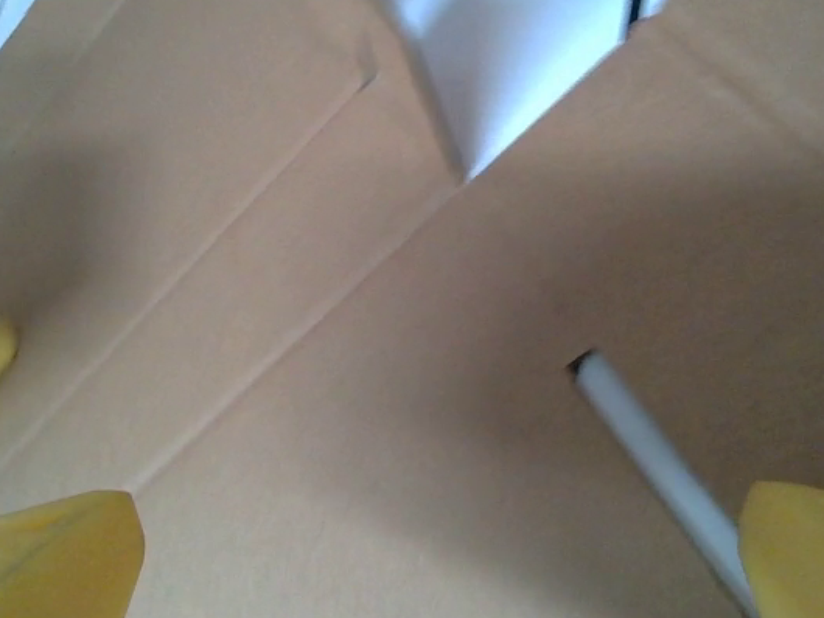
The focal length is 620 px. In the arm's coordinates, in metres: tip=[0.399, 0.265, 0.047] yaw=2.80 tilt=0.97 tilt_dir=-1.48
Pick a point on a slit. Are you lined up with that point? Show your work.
Slit: pixel (659, 474)
Where the gripper would land if lowered straight down: (531, 522)
Offset right in the image ≈ 0.026 m
Offset up in the image ≈ 0.008 m
Image right, in the arm's axes = (cos(yaw), sin(yaw)) = (cos(2.80), sin(2.80)) = (-0.942, 0.335)
Image up, in the arm's axes = (-sin(yaw), cos(yaw)) = (-0.335, -0.942)
Move = offset right × image right + offset up × image up = 0.026 × (-0.942, 0.335) + 0.008 × (-0.335, -0.942) = (-0.027, 0.001) m
New position = tip + move = (0.399, 0.265) + (-0.027, 0.001) = (0.372, 0.266) m
Length of the move = √((-0.027)² + 0.001²) = 0.027 m
Lined up (within 0.02 m)? 0.027 ≥ 0.02, so no
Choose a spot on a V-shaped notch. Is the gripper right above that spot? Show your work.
V-shaped notch: pixel (520, 55)
Where the gripper would land if lowered straight down: (531, 522)
Offset right in the image ≈ 0.009 m
Offset up in the image ≈ 0.108 m
Image right, in the arm's axes = (cos(yaw), sin(yaw)) = (cos(2.80), sin(2.80)) = (-0.942, 0.335)
Image up, in the arm's axes = (-sin(yaw), cos(yaw)) = (-0.335, -0.942)
Move = offset right × image right + offset up × image up = 0.009 × (-0.942, 0.335) + 0.108 × (-0.335, -0.942) = (-0.045, -0.099) m
New position = tip + move = (0.399, 0.265) + (-0.045, -0.099) = (0.354, 0.166) m
Length of the move = √((-0.045)² + (-0.099)²) = 0.109 m
Lined up (within 0.02 m)? 0.109 ≥ 0.02, so no
